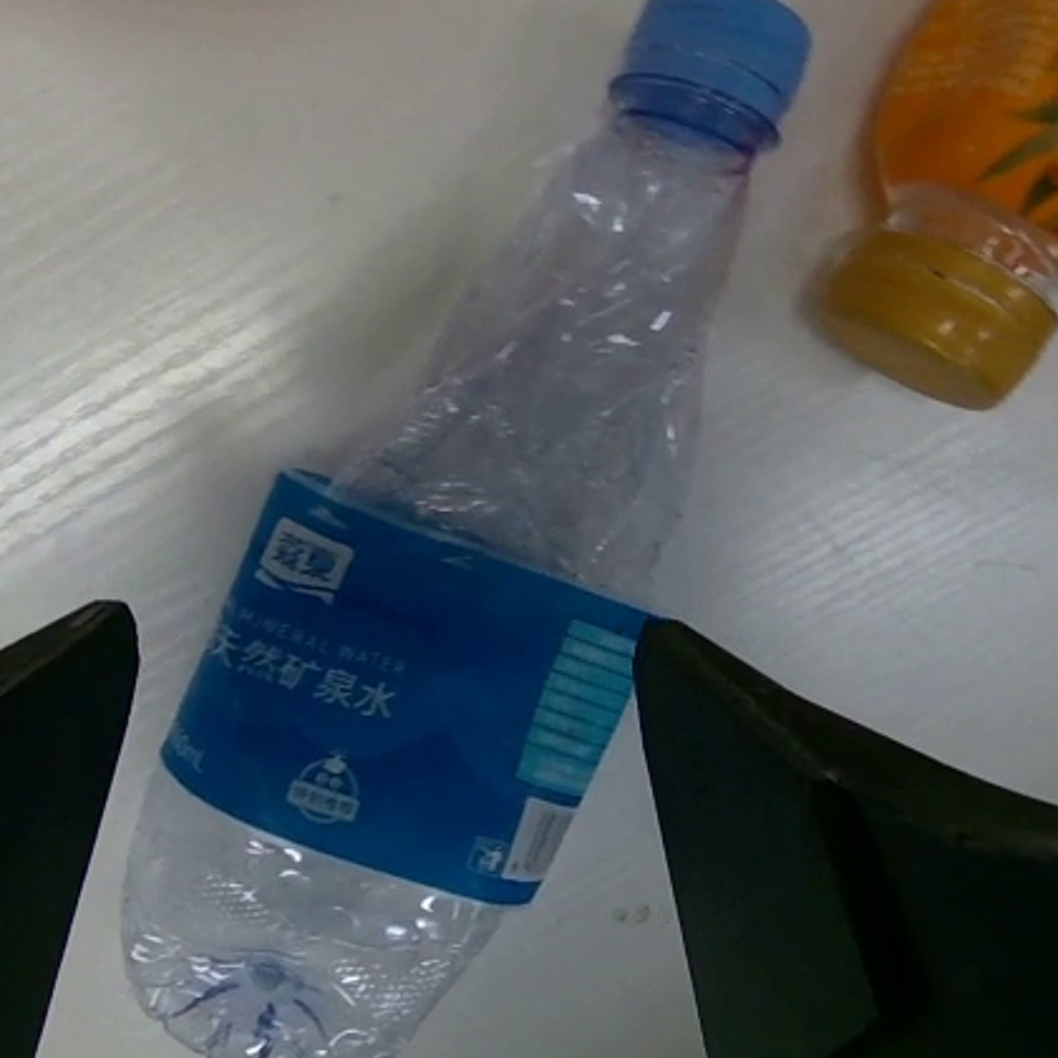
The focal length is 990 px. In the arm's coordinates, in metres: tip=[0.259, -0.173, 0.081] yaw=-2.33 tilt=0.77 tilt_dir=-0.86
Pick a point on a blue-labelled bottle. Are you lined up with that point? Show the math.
Blue-labelled bottle: at (411, 688)
Spot straight below the gripper: (373, 597)
Offset right in the image ≈ 0.007 m
Offset up in the image ≈ -0.018 m
Image right, in the arm's axes = (cos(yaw), sin(yaw)) = (cos(-2.33), sin(-2.33)) = (-0.688, -0.725)
Image up, in the arm's axes = (-sin(yaw), cos(yaw)) = (0.725, -0.688)
Move = offset right · image right + offset up · image up = 0.007 · (-0.688, -0.725) + (-0.018) · (0.725, -0.688) = (-0.018, 0.007) m
Target = tip + move = (0.259, -0.173) + (-0.018, 0.007) = (0.241, -0.166) m
Distance to move = √((-0.018)² + 0.007²) = 0.019 m
Lined up (within 0.02 m)? 0.019 < 0.02, so yes
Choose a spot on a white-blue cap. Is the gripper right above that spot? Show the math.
White-blue cap: at (714, 36)
Spot straight below the gripper: (373, 597)
Offset right in the image ≈ 0.060 m
Offset up in the image ≈ 0.098 m
Image right, in the arm's axes = (cos(yaw), sin(yaw)) = (cos(-2.33), sin(-2.33)) = (-0.688, -0.725)
Image up, in the arm's axes = (-sin(yaw), cos(yaw)) = (0.725, -0.688)
Move = offset right · image right + offset up · image up = 0.060 · (-0.688, -0.725) + 0.098 · (0.725, -0.688) = (0.030, -0.111) m
Target = tip + move = (0.259, -0.173) + (0.030, -0.111) = (0.289, -0.284) m
Distance to move = √(0.030² + (-0.111)²) = 0.115 m
Lined up (within 0.02 m)? 0.115 ≥ 0.02, so no
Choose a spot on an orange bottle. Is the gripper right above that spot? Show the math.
Orange bottle: at (1051, 124)
Spot straight below the gripper: (373, 597)
Offset right in the image ≈ 0.113 m
Offset up in the image ≈ 0.081 m
Image right, in the arm's axes = (cos(yaw), sin(yaw)) = (cos(-2.33), sin(-2.33)) = (-0.688, -0.725)
Image up, in the arm's axes = (-sin(yaw), cos(yaw)) = (0.725, -0.688)
Move = offset right · image right + offset up · image up = 0.113 · (-0.688, -0.725) + 0.081 · (0.725, -0.688) = (-0.019, -0.138) m
Target = tip + move = (0.259, -0.173) + (-0.019, -0.138) = (0.240, -0.311) m
Distance to move = √((-0.019)² + (-0.138)²) = 0.139 m
Lined up (within 0.02 m)? 0.139 ≥ 0.02, so no
